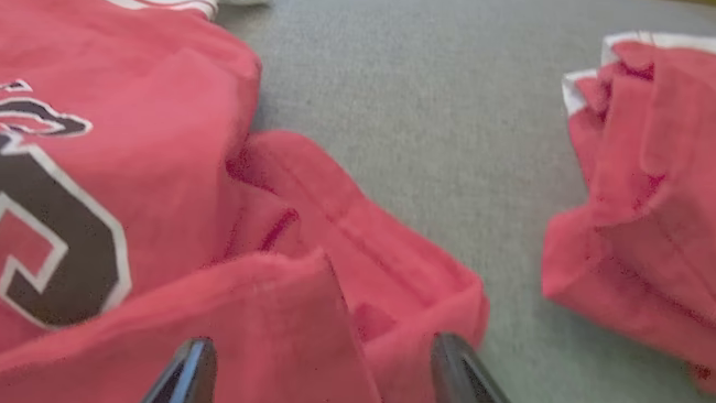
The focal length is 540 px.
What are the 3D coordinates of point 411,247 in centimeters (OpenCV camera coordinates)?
(1.7, 1.5, 17.3)

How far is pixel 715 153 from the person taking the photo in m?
0.169

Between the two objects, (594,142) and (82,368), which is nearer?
(82,368)

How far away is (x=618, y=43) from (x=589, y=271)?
121 millimetres

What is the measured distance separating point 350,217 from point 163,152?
6.9 centimetres

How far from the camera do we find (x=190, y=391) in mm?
86

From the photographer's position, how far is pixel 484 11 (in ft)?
1.049

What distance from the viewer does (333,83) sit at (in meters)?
0.252

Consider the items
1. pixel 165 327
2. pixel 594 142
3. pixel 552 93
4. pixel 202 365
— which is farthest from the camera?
pixel 552 93

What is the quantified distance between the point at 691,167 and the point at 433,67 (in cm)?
13.0

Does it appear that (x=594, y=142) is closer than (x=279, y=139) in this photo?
No

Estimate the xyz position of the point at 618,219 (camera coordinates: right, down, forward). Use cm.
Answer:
(6.8, 0.5, 14.9)

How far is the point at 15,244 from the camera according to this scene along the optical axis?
12.4 centimetres

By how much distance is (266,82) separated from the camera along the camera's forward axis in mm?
248

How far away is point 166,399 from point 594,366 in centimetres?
13.2

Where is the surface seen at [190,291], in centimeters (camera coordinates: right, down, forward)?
(-3.7, 1.9, 11.5)

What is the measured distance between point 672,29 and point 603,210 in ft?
0.734

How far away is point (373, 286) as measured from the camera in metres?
0.165

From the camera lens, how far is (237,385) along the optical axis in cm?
11.4

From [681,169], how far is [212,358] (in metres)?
0.140

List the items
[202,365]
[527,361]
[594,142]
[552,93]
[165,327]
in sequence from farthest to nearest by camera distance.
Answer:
[552,93] → [594,142] → [527,361] → [165,327] → [202,365]

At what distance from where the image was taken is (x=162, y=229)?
0.124 m

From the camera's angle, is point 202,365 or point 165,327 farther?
point 165,327
